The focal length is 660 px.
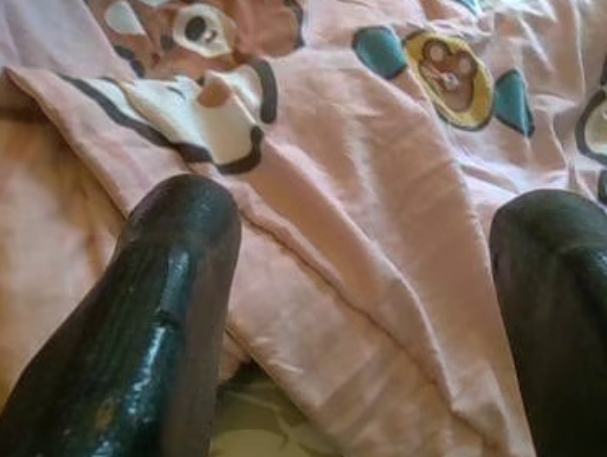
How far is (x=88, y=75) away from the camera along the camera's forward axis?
39.3cm

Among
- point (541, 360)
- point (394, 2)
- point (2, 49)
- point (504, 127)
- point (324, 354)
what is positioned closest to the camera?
point (541, 360)

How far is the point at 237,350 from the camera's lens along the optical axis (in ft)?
0.991

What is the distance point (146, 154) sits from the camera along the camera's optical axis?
12.74 inches

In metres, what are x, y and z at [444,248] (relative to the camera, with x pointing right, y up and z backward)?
(0.073, -0.010, -0.340)

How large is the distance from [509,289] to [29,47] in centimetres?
35.4

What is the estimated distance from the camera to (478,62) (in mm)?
425

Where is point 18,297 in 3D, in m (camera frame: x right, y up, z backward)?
(-0.119, -0.028, -0.276)

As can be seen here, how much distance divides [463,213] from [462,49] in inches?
5.24

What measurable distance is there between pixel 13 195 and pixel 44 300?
0.052 metres

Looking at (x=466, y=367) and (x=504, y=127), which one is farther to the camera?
(x=504, y=127)

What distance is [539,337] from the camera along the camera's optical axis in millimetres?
87

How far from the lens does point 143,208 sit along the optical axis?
3.64 inches

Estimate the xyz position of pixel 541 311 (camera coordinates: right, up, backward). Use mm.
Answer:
(31, -11, -85)

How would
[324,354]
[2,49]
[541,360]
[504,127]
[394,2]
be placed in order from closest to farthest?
[541,360], [324,354], [2,49], [504,127], [394,2]

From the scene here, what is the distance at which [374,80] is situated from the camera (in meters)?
0.382

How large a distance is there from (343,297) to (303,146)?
3.61 inches

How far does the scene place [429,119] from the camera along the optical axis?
367 millimetres

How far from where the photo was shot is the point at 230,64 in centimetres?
47.6

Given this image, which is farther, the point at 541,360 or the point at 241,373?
the point at 241,373

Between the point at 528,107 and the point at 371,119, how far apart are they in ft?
0.458

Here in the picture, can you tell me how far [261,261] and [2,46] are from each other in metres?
0.191
